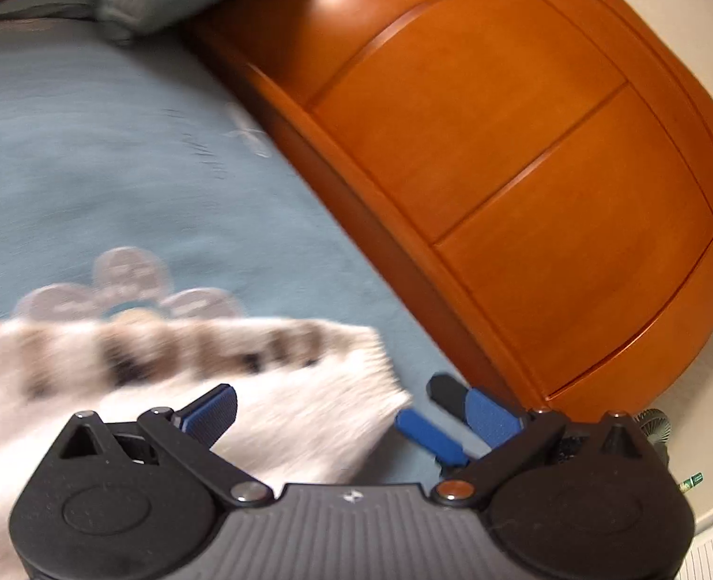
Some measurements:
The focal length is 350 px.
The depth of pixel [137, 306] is 192 millimeters.
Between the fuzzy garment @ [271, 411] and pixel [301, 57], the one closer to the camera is the fuzzy garment @ [271, 411].
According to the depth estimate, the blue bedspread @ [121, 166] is 237 millimeters from the camera.
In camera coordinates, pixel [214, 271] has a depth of 255 millimeters.
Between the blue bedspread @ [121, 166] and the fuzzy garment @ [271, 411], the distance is 238 millimeters.
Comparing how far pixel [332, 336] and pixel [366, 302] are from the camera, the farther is pixel [366, 302].
